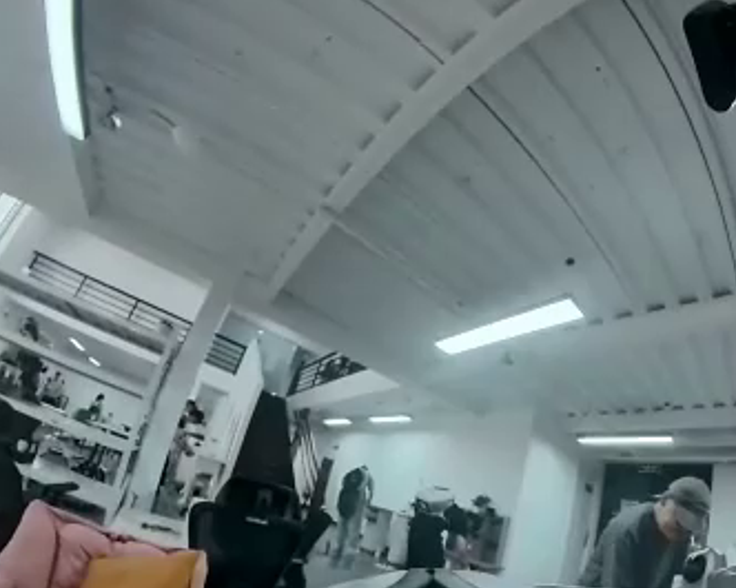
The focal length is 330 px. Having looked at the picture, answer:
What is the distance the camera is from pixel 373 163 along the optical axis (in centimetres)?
176.6

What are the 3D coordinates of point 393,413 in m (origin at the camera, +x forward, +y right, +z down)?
(4.567, 0.340, 1.695)

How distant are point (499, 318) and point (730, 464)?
4249 millimetres

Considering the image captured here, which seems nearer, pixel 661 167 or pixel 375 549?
pixel 661 167

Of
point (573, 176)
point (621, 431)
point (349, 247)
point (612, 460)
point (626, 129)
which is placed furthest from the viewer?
point (612, 460)

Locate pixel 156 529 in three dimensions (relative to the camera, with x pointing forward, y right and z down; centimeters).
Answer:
(140.4, -122.3, 115.9)

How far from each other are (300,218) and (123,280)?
4064 mm

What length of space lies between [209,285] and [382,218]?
1.832 metres

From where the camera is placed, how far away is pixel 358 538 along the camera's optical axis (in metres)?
3.521

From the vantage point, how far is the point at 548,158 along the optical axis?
1486 mm

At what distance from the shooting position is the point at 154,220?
2.927 meters

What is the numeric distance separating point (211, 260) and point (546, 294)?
9.350 ft

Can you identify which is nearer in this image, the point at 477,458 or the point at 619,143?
the point at 619,143

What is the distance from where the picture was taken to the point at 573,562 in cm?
289.7

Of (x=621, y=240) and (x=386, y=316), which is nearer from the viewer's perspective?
(x=621, y=240)

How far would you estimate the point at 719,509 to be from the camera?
2191 millimetres

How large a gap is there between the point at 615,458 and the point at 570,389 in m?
1.882

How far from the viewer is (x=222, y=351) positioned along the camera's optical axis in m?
6.890

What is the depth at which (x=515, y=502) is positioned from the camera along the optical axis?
2.846m

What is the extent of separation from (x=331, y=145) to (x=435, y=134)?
0.564 meters

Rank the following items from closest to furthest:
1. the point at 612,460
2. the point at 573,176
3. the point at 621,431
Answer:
the point at 573,176 → the point at 621,431 → the point at 612,460

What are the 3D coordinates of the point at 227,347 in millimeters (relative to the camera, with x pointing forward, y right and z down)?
(6959, -2982, 1001)

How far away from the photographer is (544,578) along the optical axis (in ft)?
8.549
